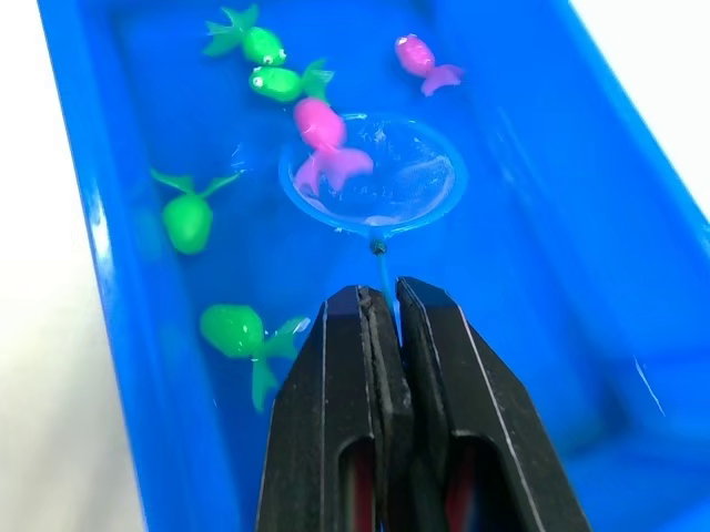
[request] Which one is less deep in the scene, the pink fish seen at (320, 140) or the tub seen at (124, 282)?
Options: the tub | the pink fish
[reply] the tub
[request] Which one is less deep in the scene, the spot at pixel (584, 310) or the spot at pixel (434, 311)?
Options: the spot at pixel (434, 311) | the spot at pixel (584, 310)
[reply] the spot at pixel (434, 311)
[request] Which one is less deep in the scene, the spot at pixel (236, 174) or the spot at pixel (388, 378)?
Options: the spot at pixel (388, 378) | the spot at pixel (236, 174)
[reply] the spot at pixel (388, 378)
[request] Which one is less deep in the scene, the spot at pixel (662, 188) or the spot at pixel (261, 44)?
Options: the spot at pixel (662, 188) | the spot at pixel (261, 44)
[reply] the spot at pixel (662, 188)
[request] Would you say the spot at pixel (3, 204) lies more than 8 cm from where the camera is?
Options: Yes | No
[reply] Yes
